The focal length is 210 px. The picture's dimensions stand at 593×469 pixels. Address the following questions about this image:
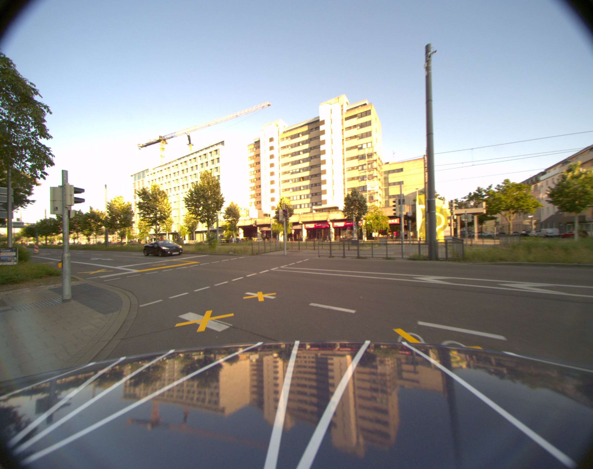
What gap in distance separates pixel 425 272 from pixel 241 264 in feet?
29.6

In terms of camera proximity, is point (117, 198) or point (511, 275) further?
point (117, 198)

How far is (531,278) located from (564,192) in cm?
1754

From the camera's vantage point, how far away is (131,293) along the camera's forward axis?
666cm

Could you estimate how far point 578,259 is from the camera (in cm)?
783

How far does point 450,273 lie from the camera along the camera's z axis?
742 centimetres

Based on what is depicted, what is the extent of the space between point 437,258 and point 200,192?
1780 centimetres

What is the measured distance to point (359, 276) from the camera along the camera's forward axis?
7541 millimetres

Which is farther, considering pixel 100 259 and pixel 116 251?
pixel 116 251

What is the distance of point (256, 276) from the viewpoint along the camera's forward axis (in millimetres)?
8294

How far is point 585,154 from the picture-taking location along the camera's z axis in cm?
4112

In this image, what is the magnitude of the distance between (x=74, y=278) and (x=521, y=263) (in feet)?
62.0

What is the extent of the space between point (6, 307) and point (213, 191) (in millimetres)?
14120

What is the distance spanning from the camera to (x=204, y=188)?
17.9m

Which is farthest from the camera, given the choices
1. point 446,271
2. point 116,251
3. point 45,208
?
point 116,251

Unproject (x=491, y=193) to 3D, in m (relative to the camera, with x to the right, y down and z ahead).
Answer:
(30.93, -6.94, 33.31)

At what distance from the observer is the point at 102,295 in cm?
646

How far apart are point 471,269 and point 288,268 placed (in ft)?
24.0

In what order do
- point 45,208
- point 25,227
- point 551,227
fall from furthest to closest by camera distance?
point 25,227
point 551,227
point 45,208

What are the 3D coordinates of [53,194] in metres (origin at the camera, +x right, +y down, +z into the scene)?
(-6.44, -1.11, 5.51)

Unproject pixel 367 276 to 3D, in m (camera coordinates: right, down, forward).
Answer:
(2.53, 1.43, 7.57)

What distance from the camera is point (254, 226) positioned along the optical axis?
66.6m

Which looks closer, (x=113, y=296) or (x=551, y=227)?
(x=113, y=296)
